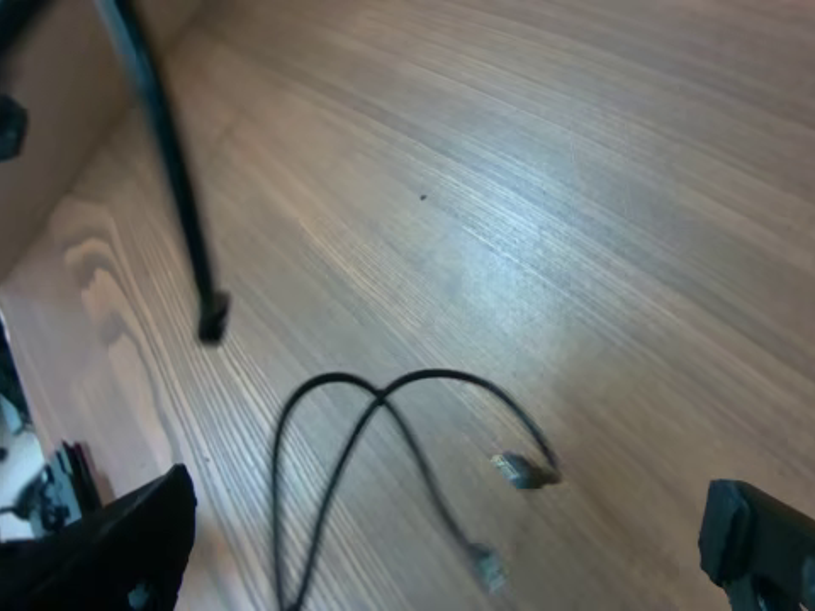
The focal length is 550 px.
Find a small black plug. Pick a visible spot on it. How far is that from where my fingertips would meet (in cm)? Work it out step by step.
Where the fingertips would meet: at (455, 506), depth ≈ 9.5 cm
Small black plug: at (523, 474), depth ≈ 37.0 cm
Ahead = object depth − fingertip depth = 37.0 − 9.5 = 27.5 cm
Right of the fingertips ≈ 4.6 cm
Down from the fingertips ≈ 8.0 cm
Distance = √(ahead² + right² + down²) = √(27.5² + 4.6² + 8.0²) = 29.0 cm
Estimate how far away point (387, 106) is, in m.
0.54
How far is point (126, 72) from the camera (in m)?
0.79
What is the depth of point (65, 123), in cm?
77.9
